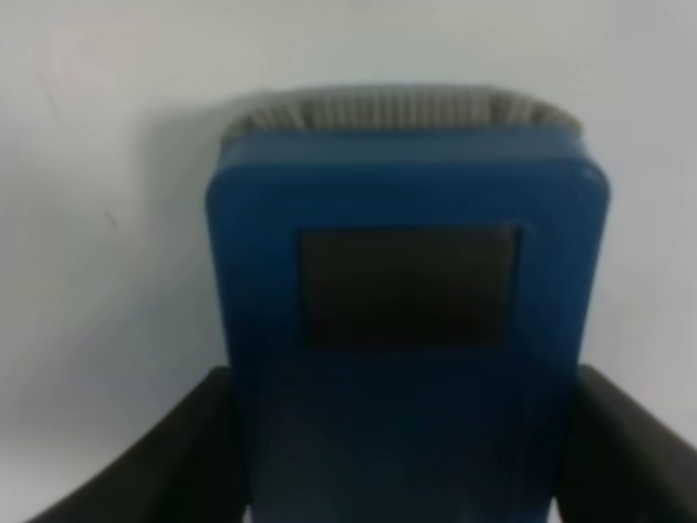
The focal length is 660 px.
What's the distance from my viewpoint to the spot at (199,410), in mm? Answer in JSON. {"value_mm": 97}
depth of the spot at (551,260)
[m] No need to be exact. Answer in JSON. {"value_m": 0.09}
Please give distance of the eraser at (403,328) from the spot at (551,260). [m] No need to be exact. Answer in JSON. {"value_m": 0.02}
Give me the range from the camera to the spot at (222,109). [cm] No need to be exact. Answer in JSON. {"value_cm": 11}
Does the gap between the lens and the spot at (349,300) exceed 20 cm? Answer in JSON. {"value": false}
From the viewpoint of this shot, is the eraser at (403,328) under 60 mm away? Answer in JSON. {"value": false}
